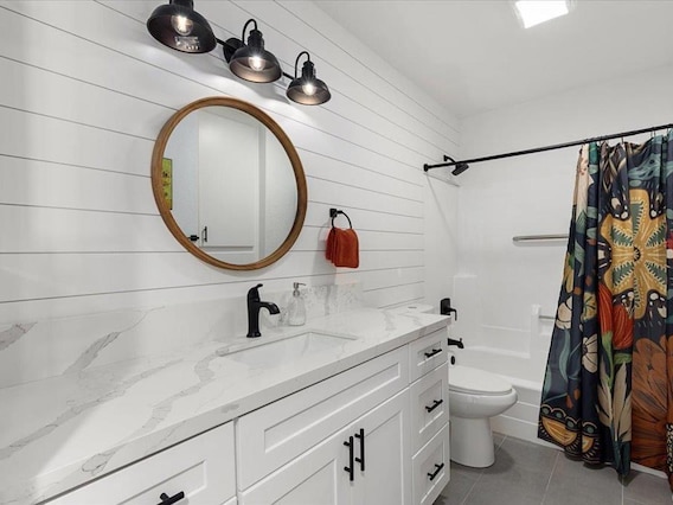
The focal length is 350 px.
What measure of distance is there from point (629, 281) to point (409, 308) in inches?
51.2

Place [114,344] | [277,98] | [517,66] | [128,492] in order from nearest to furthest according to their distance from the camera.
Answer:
[128,492], [114,344], [277,98], [517,66]

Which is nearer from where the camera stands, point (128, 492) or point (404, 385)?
point (128, 492)

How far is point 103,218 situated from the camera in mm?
1136

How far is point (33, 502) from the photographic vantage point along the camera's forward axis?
560 mm

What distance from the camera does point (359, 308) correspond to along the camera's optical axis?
205cm

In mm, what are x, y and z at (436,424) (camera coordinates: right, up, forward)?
(496, -850, 1723)

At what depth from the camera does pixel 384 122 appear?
7.73ft

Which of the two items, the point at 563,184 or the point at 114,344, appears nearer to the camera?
the point at 114,344

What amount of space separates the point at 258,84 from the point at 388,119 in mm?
1067

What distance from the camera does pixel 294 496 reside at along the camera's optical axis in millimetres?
991

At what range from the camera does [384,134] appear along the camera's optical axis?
92.7 inches

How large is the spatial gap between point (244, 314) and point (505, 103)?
2.87 m

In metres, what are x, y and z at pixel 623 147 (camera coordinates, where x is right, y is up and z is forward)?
(1.75, 0.64, 2.08)

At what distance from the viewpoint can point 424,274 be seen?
2756 millimetres

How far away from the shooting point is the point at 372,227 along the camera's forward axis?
2225mm

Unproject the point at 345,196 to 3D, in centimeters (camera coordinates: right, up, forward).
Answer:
(5, 32, 204)

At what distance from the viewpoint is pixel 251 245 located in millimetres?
1570

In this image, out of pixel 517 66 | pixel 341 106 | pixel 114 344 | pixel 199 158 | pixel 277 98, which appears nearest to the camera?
pixel 114 344

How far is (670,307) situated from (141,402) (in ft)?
8.19

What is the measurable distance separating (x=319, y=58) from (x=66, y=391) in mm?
1799

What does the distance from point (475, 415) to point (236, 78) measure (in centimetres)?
219

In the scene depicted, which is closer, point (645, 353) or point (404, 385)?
point (404, 385)
